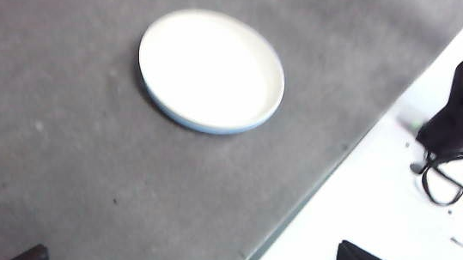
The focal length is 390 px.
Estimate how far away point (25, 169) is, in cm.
45.5
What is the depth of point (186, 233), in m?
0.450
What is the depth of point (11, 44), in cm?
53.6
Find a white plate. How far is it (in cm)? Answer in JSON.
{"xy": [214, 74], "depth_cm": 55.6}
